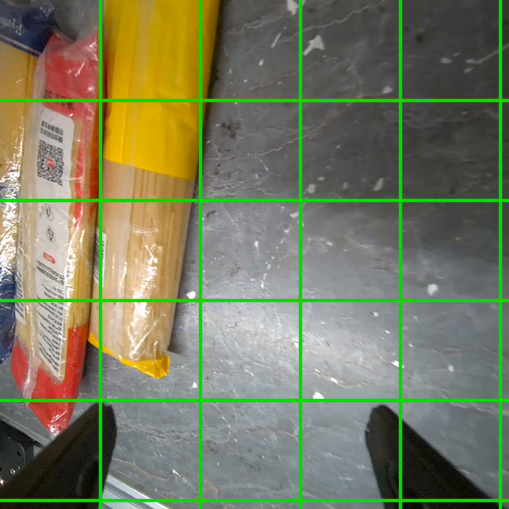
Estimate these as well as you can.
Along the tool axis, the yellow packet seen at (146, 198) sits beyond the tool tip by 115mm.
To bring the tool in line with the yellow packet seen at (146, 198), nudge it left.
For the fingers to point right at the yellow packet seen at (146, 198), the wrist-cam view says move up.
